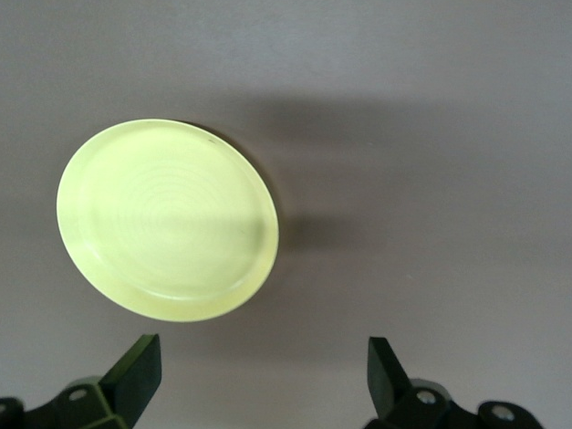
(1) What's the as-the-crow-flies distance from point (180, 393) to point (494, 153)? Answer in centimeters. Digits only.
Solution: 39.0
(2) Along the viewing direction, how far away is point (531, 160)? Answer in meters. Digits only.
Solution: 0.284
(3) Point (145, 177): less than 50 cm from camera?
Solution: yes
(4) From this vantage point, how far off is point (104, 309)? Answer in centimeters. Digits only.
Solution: 34.8
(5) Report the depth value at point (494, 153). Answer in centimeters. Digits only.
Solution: 28.3
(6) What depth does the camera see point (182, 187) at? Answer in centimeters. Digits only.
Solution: 29.7
